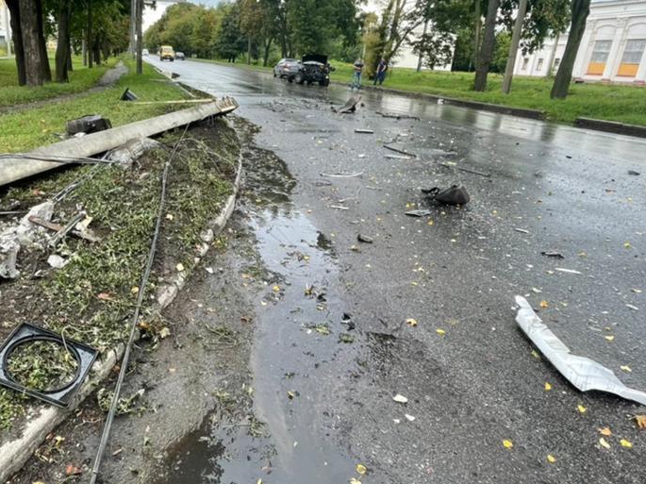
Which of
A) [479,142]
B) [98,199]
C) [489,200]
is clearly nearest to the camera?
[98,199]

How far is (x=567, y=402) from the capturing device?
280 centimetres

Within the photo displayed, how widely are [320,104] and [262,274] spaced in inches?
534

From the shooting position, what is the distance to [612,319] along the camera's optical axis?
3.74 meters

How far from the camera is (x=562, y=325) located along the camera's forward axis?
3570 mm

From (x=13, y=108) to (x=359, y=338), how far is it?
28.9 ft

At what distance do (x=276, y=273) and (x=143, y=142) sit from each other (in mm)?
2961

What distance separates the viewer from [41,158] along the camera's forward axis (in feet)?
12.8

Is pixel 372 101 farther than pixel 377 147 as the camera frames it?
Yes

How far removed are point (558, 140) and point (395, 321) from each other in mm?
10267

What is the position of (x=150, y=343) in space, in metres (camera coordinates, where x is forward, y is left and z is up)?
(2.63, 1.07, -0.62)

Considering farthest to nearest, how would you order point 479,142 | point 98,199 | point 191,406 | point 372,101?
point 372,101 → point 479,142 → point 98,199 → point 191,406

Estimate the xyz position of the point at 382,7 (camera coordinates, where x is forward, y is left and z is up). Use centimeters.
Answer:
(3156, -366, 1627)

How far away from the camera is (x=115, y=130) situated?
528cm

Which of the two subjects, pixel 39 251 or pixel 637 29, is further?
pixel 637 29

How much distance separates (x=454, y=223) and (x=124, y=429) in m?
4.20

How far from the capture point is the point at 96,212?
352cm

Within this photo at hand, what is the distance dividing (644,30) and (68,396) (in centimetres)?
4752

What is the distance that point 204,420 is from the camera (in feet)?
7.33

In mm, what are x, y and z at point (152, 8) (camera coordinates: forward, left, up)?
(30222, 12718, 17284)

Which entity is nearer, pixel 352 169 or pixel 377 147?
pixel 352 169

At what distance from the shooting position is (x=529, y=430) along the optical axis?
2.56 m

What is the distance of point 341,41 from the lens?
43.7 meters
